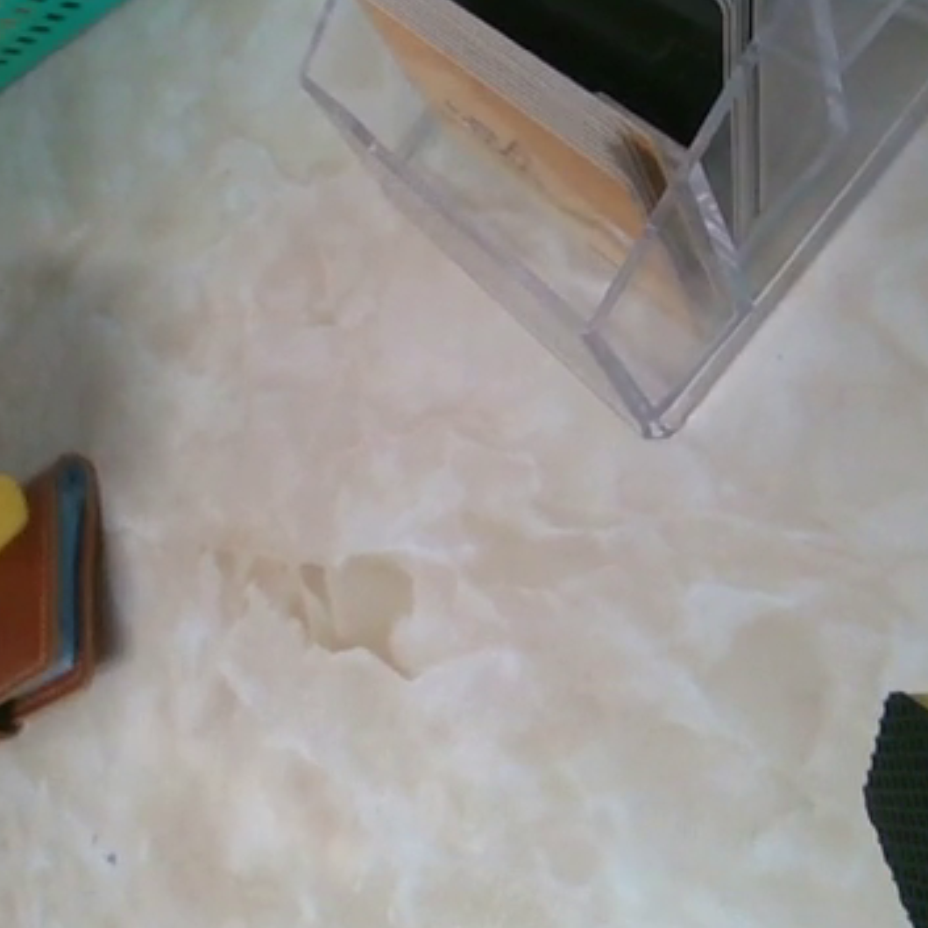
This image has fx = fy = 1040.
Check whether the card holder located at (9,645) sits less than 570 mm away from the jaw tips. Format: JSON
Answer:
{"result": true}
